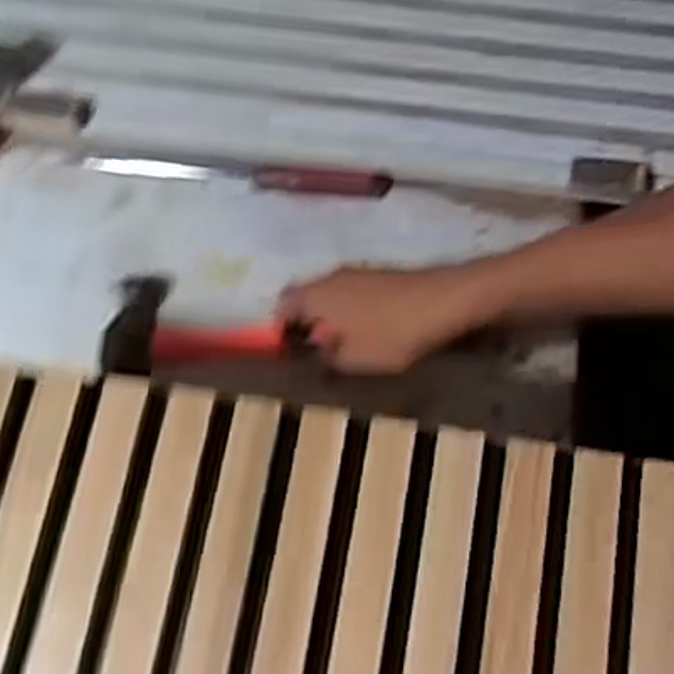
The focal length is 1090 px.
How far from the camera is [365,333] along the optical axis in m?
0.61

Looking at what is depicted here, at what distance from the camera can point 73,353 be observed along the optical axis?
780 millimetres

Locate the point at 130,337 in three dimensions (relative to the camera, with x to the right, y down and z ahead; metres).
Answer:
(-0.132, -0.001, 0.712)

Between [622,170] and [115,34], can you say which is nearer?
[622,170]

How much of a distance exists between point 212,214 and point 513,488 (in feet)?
1.18

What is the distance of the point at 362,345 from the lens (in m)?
0.61

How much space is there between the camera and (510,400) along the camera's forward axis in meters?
0.70

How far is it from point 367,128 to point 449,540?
355mm

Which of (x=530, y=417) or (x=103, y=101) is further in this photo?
(x=103, y=101)

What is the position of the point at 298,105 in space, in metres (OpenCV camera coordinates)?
(-0.028, -0.166, 0.773)

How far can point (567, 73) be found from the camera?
764 millimetres

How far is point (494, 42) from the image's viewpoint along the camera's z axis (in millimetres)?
775

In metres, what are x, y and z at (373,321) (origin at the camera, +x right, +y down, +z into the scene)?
(0.020, -0.009, 0.602)

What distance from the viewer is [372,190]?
75.7 cm

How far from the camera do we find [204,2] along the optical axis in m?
0.81

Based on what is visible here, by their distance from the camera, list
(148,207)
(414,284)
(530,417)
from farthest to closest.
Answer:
1. (148,207)
2. (530,417)
3. (414,284)

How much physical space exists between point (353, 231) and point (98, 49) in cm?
24.2

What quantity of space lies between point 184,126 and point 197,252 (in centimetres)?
9.3

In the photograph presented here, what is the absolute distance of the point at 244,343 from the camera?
27.93 inches

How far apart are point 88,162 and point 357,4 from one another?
228 millimetres

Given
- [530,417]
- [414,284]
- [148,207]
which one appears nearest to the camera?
[414,284]

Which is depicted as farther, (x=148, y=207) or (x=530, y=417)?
(x=148, y=207)

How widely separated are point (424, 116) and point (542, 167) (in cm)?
9.0
